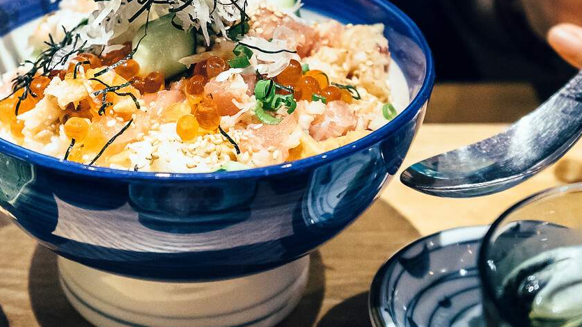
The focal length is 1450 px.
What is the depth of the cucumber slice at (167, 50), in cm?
50.6
